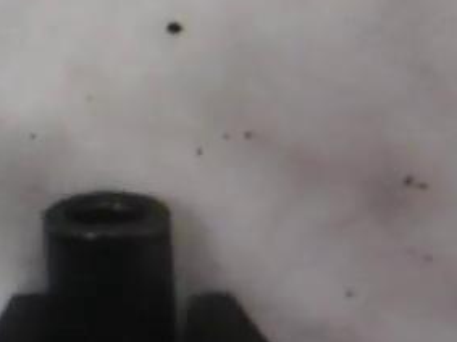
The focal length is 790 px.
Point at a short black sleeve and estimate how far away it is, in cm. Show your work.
Pixel: (109, 255)
Edges: (61, 331), (177, 324)
Span in pixels = sqrt((177 - 61)**2 + (331 - 324)**2) = 116 px
True span ~ 1.6 cm
Distance from the camera = focal length * true span / span in pixels = 790 * 1.6 / 116 = 10.9 cm
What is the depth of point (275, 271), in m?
0.12
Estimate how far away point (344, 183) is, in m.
0.12
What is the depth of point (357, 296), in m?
0.12
